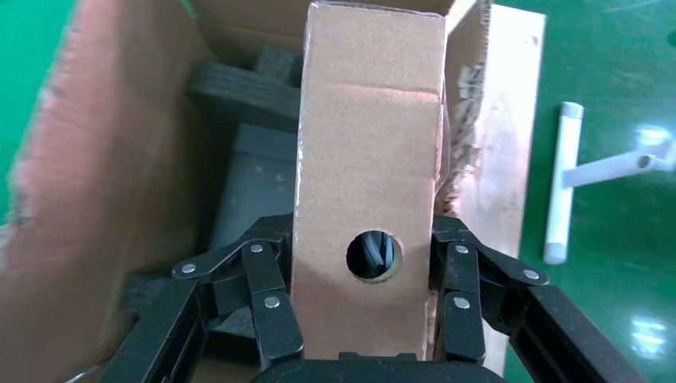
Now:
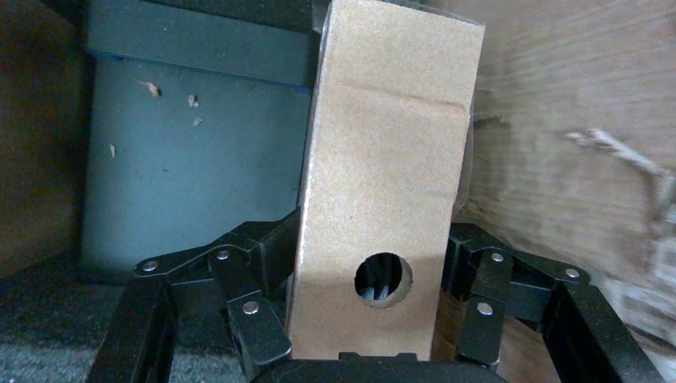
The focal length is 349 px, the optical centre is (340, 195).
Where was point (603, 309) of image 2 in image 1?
on the gripper
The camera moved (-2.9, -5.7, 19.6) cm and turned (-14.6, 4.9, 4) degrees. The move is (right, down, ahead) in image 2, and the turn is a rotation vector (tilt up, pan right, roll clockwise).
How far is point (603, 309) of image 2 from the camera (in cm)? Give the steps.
Same point in image 1: it moves with the camera, so can't triangulate
Depth by eye ≈ 8.8 cm
